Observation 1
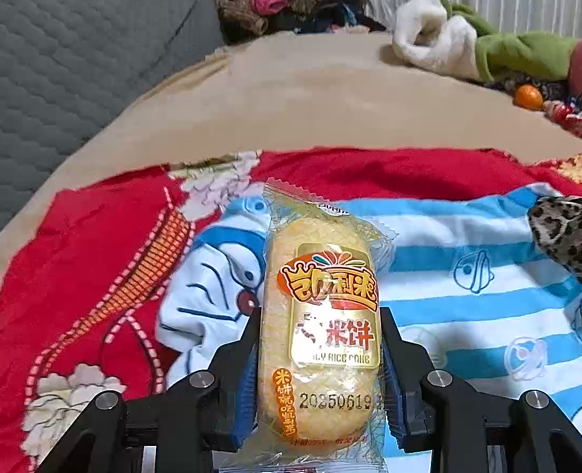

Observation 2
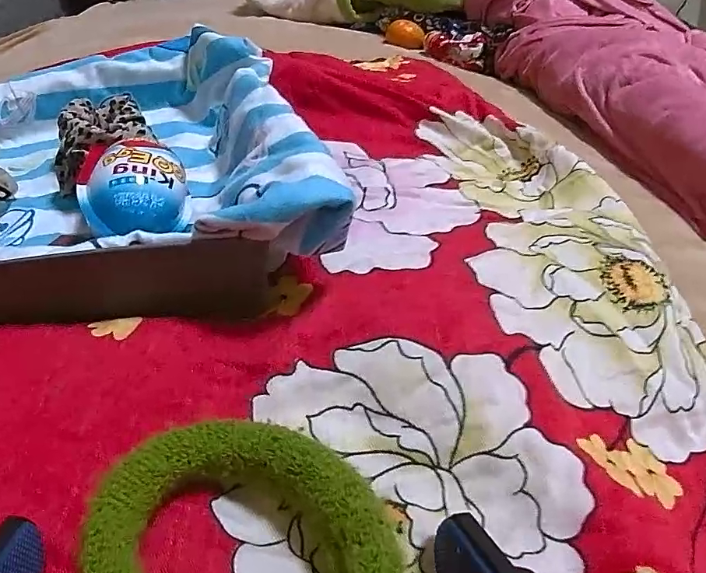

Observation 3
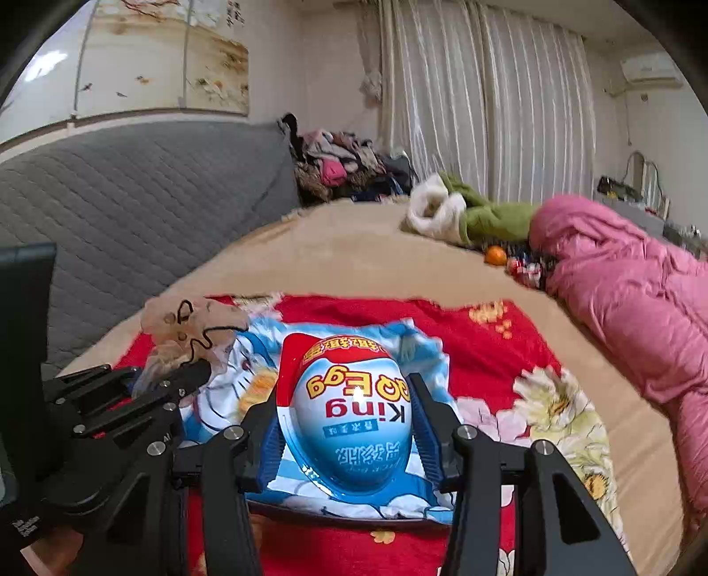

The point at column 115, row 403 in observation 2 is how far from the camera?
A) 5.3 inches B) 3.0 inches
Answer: A
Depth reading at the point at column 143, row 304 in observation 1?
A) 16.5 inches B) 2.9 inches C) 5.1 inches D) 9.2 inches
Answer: D
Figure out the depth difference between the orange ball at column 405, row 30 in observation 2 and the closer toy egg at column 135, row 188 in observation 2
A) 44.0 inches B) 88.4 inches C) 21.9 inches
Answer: C
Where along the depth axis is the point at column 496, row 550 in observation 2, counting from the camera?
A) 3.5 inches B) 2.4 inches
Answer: A
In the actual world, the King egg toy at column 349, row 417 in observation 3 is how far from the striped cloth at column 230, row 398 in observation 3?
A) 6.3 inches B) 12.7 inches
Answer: B
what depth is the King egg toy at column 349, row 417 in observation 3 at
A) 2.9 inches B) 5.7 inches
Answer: A
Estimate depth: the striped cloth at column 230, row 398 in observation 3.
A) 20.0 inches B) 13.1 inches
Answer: B
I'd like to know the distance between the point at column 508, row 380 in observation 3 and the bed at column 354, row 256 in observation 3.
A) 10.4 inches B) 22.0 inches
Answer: B
